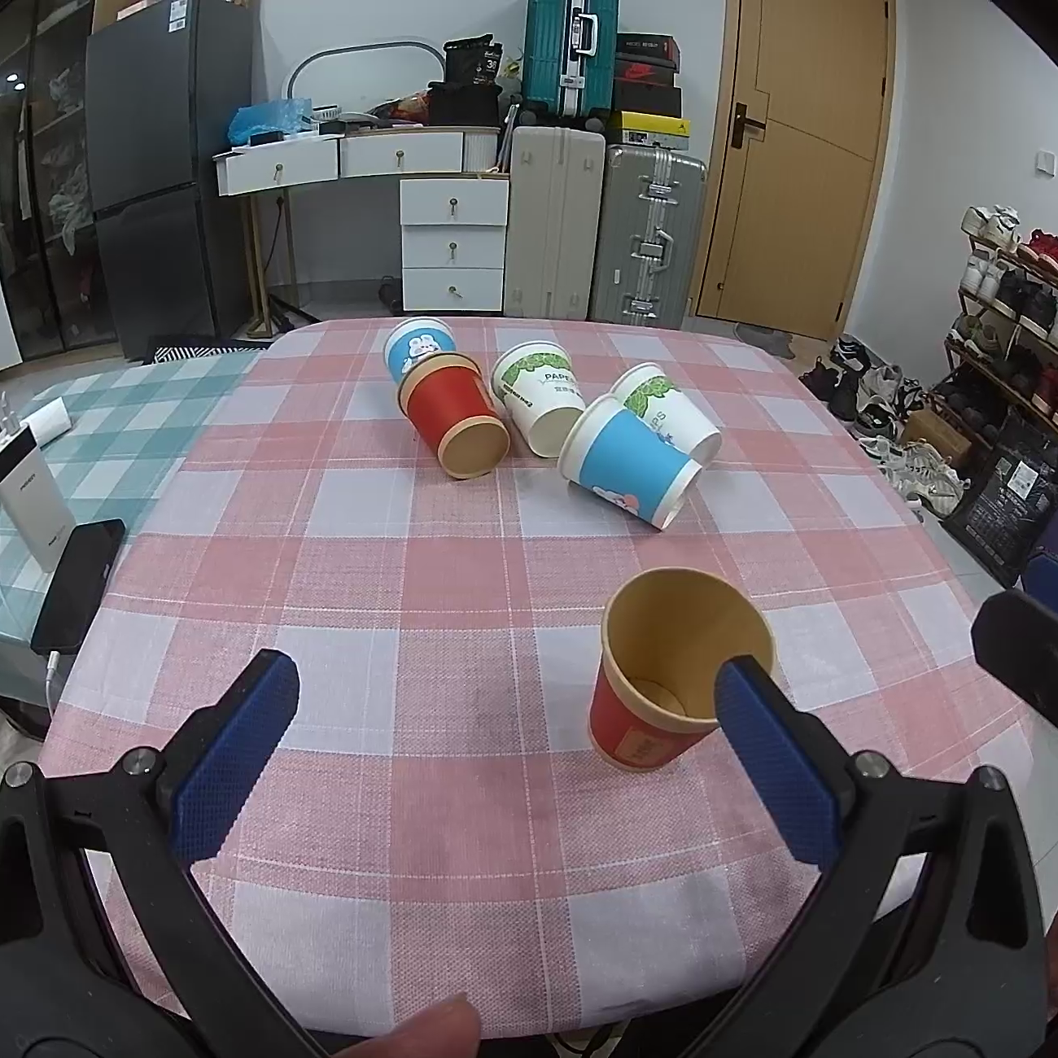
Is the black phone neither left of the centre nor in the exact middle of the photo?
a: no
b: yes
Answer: a
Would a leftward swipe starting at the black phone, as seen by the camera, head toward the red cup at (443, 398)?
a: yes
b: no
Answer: b
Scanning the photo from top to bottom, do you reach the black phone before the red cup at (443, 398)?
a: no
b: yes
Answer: a
